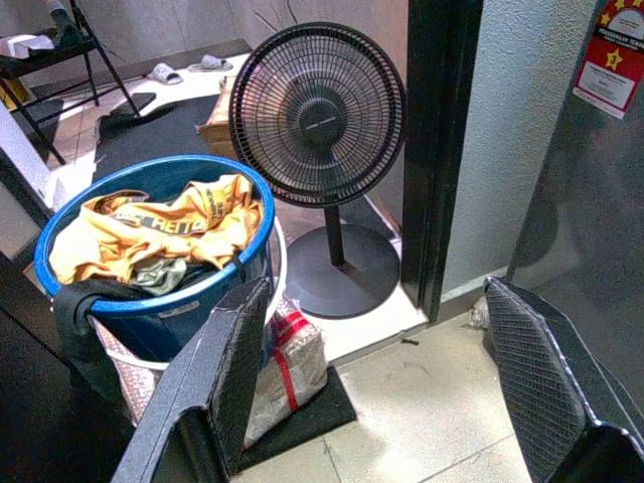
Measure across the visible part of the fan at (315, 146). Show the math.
Actual size ≈ 61.3 cm
Opposite edges: (310, 312), (320, 23)
Apparent size = sqrt((320 - 310)^2 + (312 - 23)^2) = 289 px
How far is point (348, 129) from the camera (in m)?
0.762
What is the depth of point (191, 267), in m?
0.521
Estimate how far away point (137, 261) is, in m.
0.503
